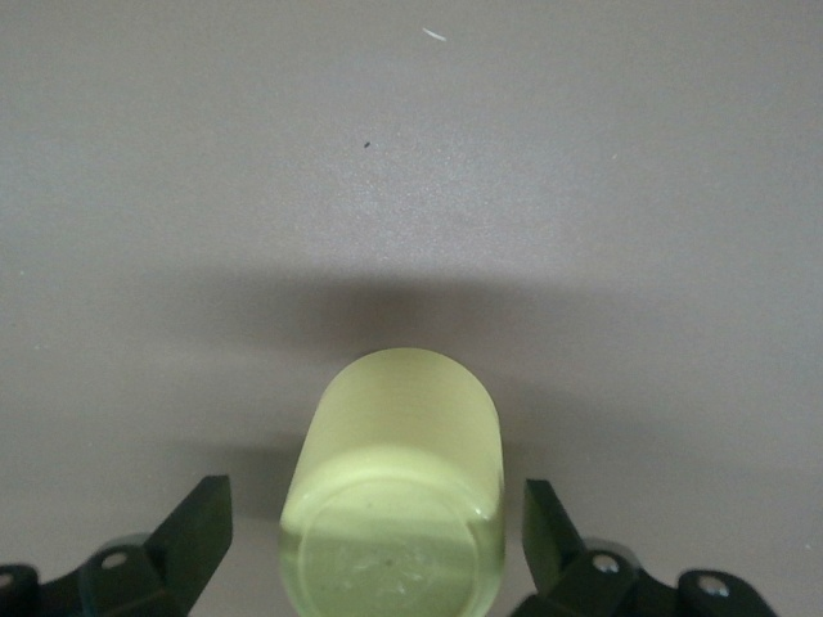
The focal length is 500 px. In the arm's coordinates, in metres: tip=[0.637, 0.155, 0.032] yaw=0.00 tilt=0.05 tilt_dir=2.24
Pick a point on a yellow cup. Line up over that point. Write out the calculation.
Yellow cup: at (392, 517)
Spot straight below the gripper: (382, 491)
Error right in the image ≈ 0.008 m
Error up in the image ≈ 0.015 m, after correcting for the viewing angle (in raw pixels, the point is below the landing spot)
Image right, in the arm's axes = (cos(yaw), sin(yaw)) = (cos(0.00), sin(0.00)) = (1.000, 0.000)
Image up, in the arm's axes = (-sin(yaw), cos(yaw)) = (0.000, 1.000)
Move = error right · image right + error up · image up = 0.008 · (1.000, 0.000) + 0.015 · (0.000, 1.000) = (0.008, 0.015) m
Goal = tip + move = (0.637, 0.155) + (0.008, 0.015) = (0.645, 0.170) m
Length of the move = √(0.008² + 0.015²) = 0.017 m
Lined up already (within 0.02 m)? 0.017 < 0.02, so yes
